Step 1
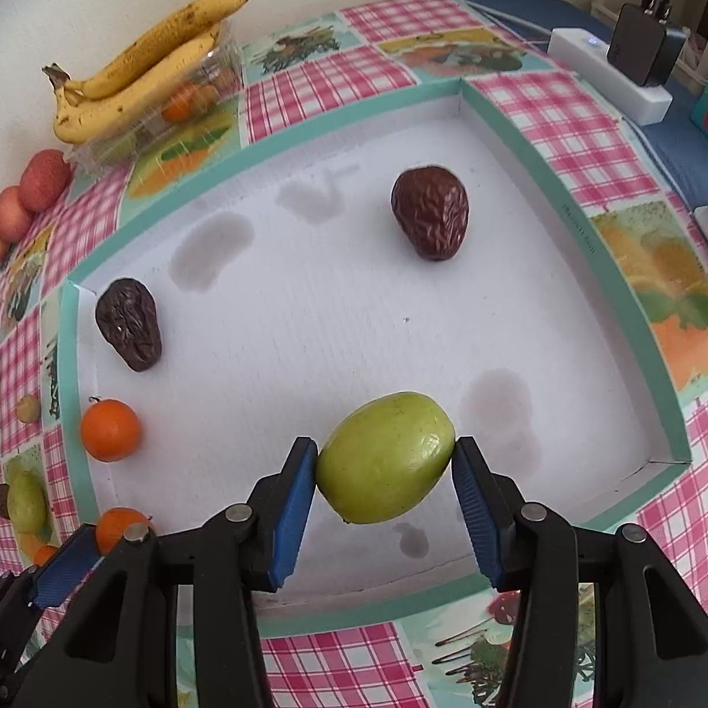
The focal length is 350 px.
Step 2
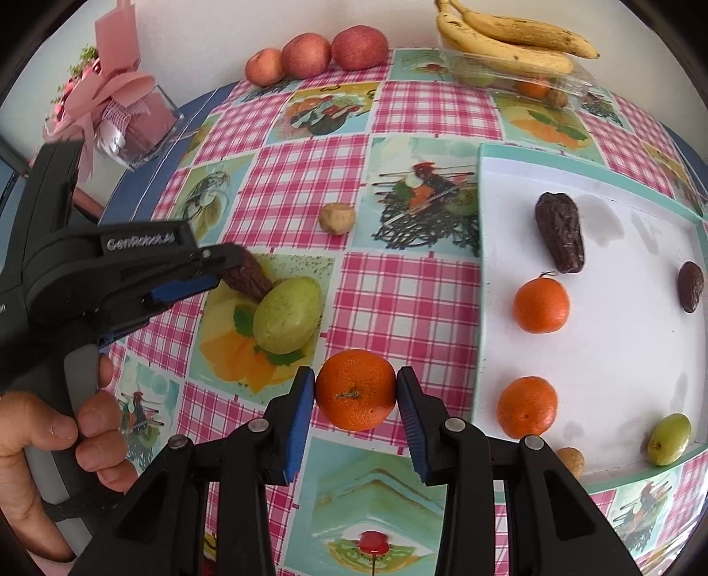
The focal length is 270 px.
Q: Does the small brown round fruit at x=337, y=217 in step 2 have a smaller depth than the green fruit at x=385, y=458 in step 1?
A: no
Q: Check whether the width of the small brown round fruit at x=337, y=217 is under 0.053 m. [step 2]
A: yes
